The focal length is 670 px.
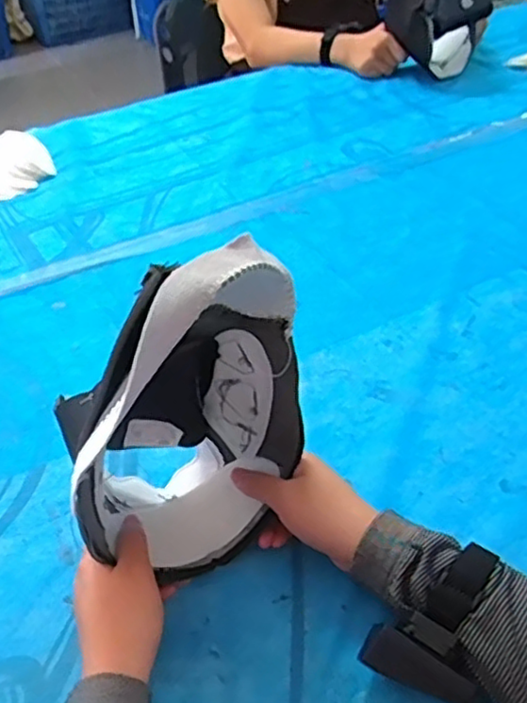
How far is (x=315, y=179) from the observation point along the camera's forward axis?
40.93 inches

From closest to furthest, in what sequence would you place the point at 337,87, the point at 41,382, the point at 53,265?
1. the point at 41,382
2. the point at 53,265
3. the point at 337,87

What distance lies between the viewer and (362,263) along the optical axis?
859mm

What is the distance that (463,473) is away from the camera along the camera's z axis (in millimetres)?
600

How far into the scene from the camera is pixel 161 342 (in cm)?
33.1

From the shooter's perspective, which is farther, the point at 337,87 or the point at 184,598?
the point at 337,87

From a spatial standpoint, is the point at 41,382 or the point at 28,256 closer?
the point at 41,382

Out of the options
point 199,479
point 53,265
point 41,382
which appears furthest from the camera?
point 53,265

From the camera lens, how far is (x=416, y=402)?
2.191ft

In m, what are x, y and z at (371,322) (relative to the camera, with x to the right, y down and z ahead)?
(0.119, -0.030, 0.767)

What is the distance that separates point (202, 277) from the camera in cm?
35.3

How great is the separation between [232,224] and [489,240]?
0.33m

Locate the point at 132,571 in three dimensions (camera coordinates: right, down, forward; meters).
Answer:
(-0.090, 0.151, 0.442)

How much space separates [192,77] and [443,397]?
4.661 ft

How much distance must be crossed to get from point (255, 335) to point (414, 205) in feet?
1.93

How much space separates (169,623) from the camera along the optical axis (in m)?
0.48

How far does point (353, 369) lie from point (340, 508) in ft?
0.80

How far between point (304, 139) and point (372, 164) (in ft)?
0.48

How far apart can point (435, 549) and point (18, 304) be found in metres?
0.58

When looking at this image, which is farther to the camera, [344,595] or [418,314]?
[418,314]

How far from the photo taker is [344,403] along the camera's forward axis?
671 mm

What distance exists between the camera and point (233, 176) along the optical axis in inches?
41.50

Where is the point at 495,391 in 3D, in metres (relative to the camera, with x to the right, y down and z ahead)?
(0.226, 0.041, 0.680)
